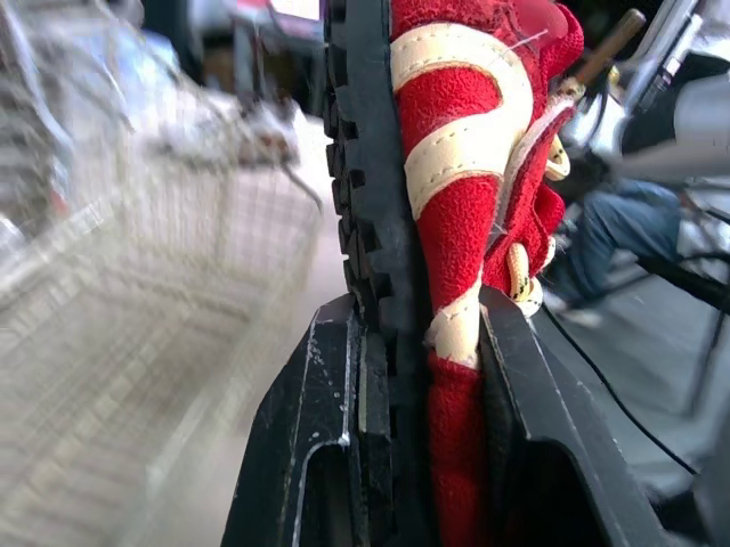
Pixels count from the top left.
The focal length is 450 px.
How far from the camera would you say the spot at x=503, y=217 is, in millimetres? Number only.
90
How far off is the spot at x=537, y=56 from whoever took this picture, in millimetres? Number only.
96
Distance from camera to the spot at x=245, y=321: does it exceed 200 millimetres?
yes
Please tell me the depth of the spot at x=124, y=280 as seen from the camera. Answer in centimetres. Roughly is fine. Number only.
33
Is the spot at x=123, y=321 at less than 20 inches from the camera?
yes
